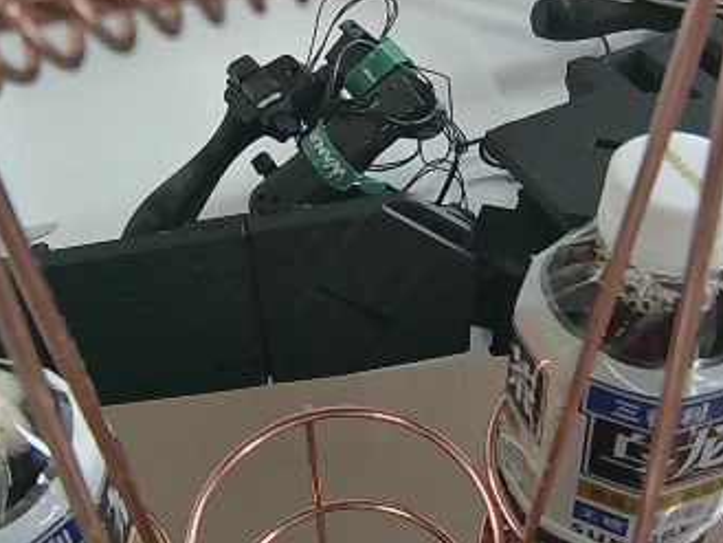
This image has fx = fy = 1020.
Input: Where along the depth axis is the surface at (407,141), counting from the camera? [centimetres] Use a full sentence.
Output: Relative to the camera, the surface at (407,141) sits at a depth of 65.1 cm.
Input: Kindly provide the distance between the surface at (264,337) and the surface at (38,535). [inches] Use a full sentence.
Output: The surface at (264,337) and the surface at (38,535) sit about 11.2 in from each other.
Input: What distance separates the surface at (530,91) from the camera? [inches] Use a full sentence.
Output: The surface at (530,91) has a depth from the camera of 29.0 in.
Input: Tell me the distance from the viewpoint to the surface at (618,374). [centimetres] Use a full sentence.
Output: In this image, the depth of the surface at (618,374) is roughly 23.2 cm.
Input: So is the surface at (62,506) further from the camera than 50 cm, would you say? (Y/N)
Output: N.
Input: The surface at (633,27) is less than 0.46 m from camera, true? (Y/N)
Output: N.
